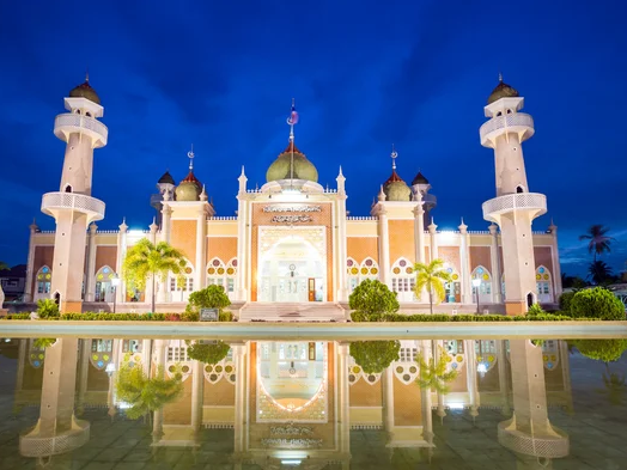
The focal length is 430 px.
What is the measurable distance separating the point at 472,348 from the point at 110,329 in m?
13.9

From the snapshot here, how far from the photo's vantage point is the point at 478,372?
7750 mm

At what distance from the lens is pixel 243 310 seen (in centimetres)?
2477

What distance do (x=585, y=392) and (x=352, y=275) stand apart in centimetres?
2324

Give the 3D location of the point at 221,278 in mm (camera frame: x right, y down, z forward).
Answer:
(-6178, 2907, 29044)

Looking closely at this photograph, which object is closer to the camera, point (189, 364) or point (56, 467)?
point (56, 467)

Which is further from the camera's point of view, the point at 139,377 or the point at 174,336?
the point at 174,336

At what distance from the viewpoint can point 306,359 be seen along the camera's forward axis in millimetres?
9292

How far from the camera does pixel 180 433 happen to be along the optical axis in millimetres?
3898

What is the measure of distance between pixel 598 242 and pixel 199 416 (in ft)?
185

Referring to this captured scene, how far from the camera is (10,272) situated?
5289 cm

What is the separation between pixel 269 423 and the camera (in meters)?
4.40

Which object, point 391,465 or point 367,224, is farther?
point 367,224

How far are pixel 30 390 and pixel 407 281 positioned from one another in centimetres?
2523

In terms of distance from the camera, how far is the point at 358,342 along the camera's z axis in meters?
13.2

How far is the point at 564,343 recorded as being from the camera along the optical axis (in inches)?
522

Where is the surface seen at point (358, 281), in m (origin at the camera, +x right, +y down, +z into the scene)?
(3.00, 3.13, 29.11)

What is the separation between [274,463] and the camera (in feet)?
10.4

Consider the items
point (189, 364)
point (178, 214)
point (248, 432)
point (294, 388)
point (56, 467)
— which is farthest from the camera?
point (178, 214)

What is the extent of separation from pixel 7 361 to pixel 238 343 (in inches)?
226

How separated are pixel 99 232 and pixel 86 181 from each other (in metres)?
7.52

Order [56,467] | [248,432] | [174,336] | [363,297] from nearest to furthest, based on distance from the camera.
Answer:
[56,467] < [248,432] < [174,336] < [363,297]

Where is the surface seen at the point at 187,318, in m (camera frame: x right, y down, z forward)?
(-5.53, 3.67, 18.84)
